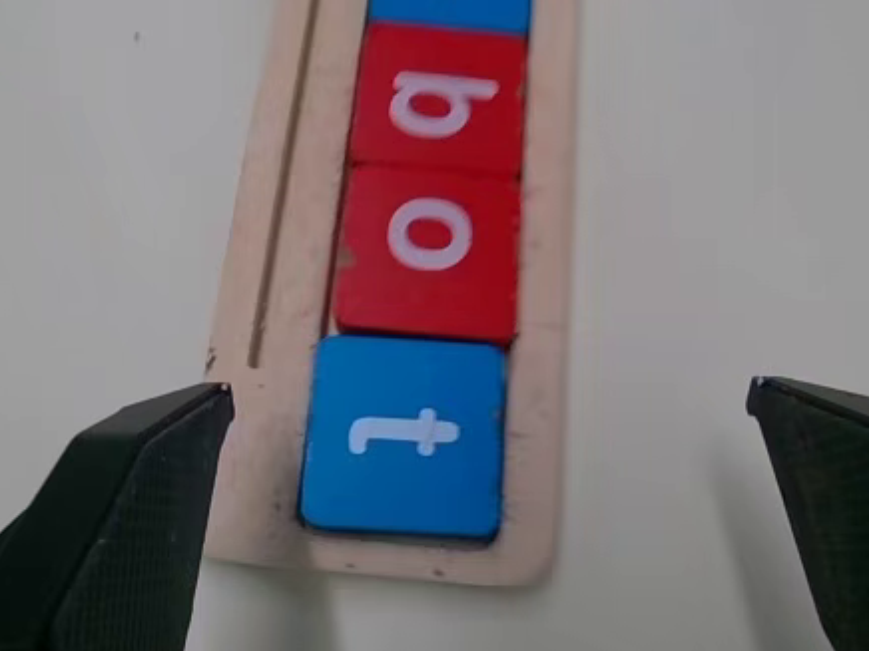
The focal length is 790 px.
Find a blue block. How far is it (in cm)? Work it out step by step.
Location: (405, 444)
Endpoints: (399, 535), (408, 340)
Size in the image = √((408 − 399)² + (535 − 340)²) = 195 px
Actual size ≈ 3.2 cm
Depth = focal length × actual size ÷ size in the image = 790 × 3.2 ÷ 195 = 13.0 cm
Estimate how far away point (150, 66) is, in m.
0.167
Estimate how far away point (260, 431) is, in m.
0.136
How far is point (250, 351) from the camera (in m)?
0.141
